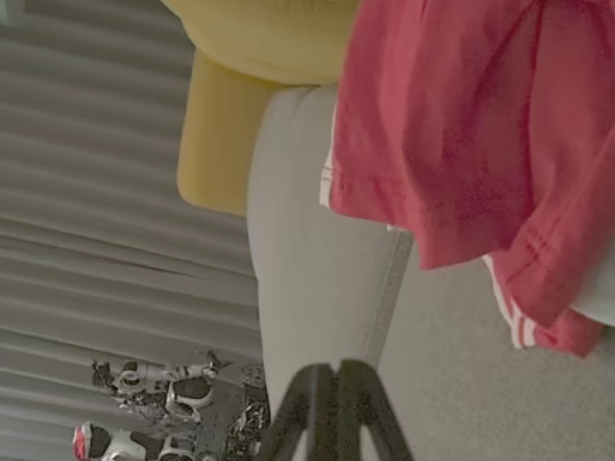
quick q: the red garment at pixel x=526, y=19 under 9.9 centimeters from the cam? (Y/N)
N
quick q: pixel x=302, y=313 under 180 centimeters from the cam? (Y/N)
Y
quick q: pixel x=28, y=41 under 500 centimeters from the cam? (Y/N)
Y
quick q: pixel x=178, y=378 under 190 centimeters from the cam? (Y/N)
N
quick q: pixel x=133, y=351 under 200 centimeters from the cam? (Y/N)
N
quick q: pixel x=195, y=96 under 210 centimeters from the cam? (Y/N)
N
